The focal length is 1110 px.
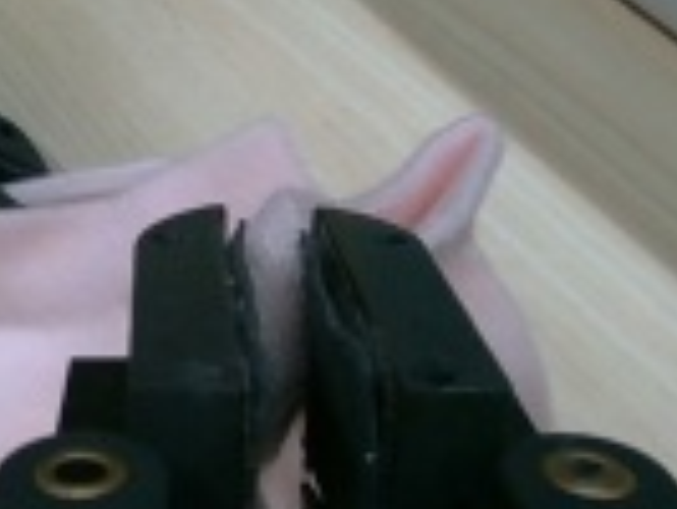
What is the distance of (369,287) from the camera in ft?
0.28

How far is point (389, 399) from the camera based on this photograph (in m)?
0.07

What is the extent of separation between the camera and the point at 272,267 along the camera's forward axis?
9.6 centimetres

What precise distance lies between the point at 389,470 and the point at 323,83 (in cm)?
16.2

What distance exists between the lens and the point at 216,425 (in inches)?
2.88

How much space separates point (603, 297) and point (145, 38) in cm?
10.5

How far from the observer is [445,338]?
0.261ft

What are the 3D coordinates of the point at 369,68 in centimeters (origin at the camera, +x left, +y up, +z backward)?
(-0.5, 3.8, -23.1)

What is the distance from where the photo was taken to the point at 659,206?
22.0 cm

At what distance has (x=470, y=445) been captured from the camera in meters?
0.07

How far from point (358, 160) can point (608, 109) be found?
0.169 feet

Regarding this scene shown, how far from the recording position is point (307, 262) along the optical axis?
3.77 inches

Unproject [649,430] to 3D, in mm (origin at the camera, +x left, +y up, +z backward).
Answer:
(-51, -30, -198)

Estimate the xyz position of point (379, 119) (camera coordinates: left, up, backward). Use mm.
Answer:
(-7, 27, -225)

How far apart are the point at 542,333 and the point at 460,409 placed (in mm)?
134

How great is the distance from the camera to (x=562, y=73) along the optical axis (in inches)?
9.21
